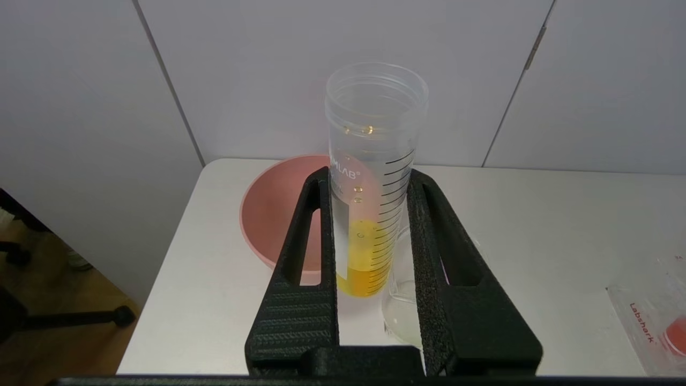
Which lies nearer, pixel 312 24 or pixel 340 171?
pixel 340 171

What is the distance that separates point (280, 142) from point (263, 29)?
0.515 feet

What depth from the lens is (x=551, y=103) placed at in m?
0.41

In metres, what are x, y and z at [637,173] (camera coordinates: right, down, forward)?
(0.419, -0.024, 0.482)

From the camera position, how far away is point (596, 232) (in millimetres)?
421

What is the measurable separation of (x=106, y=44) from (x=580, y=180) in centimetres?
60.8

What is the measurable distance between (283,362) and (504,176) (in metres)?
0.48

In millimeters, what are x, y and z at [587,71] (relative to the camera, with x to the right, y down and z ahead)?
(270, -129, 372)

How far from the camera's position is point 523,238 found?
0.42 metres

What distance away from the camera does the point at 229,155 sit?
494 mm

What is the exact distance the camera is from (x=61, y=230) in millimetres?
693

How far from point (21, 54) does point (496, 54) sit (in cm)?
51.1

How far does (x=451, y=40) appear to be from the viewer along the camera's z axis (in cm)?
35.2

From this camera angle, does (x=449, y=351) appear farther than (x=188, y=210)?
No

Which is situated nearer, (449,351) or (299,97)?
(449,351)

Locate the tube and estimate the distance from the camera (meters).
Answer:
[374, 177], 0.111 meters

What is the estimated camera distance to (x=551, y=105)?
409 millimetres

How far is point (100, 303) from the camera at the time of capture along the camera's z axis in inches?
44.44
